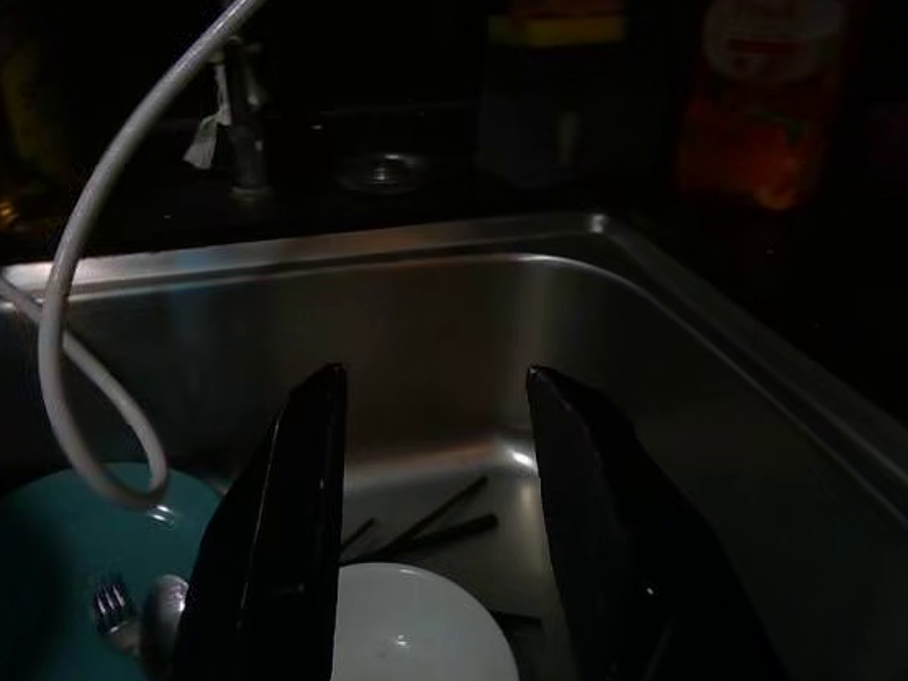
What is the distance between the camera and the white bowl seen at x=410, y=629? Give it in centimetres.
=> About 38.1 centimetres from the camera.
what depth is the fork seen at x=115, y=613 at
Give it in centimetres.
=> The fork seen at x=115, y=613 sits about 41.0 centimetres away.
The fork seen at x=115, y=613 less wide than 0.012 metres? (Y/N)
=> N
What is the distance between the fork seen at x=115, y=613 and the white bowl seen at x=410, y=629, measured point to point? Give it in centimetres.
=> They're about 18.5 centimetres apart.
